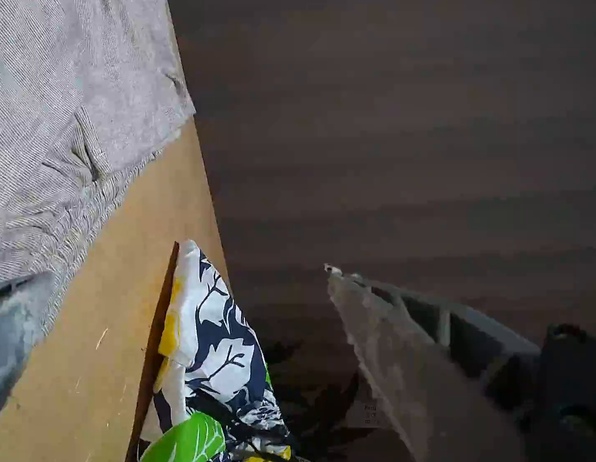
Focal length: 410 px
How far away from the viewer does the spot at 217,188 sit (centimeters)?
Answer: Approx. 114.4cm
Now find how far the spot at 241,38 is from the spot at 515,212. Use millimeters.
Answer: Approx. 874mm
